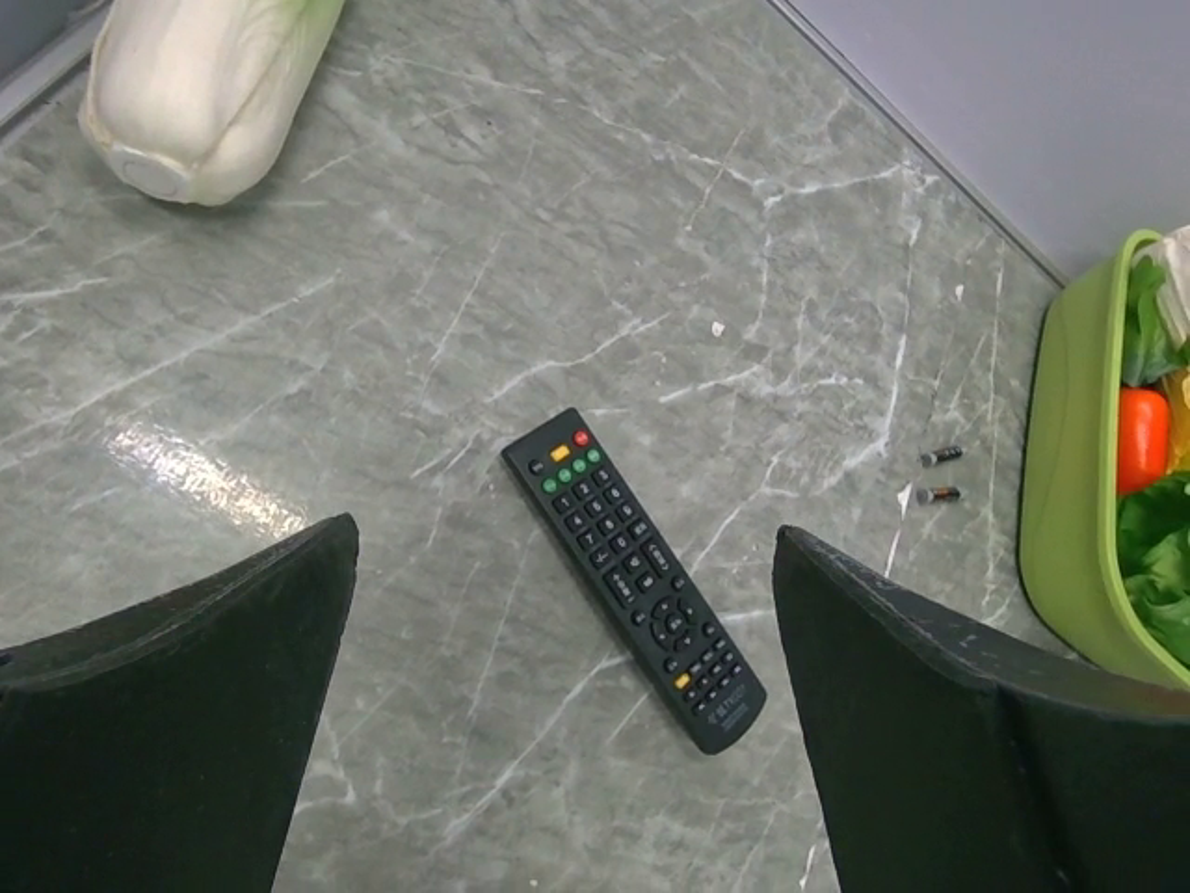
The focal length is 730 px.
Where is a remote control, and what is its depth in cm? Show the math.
Location: (683, 650)
Edge pixels: (537, 429), (740, 736)
Size in the image = √((740 − 537)² + (736 − 429)²) = 368 px
Actual size ≈ 18.5 cm
Depth = focal length × actual size / size in the image = 730 × 18.5 / 368 = 36.7 cm
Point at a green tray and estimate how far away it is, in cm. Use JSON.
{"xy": [1075, 594], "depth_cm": 47.8}
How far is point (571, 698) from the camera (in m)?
0.35
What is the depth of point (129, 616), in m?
0.09
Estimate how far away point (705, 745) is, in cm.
35.5
